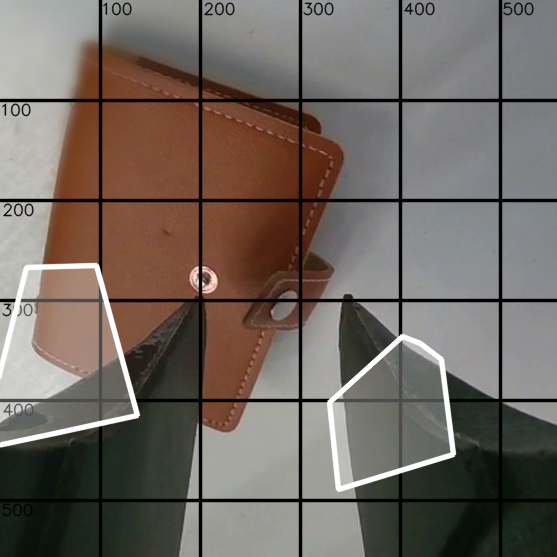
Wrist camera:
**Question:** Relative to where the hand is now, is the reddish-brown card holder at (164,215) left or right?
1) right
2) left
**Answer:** 2)

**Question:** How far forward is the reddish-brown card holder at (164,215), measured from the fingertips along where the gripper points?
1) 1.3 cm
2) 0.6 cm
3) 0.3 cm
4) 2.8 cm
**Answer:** 4)

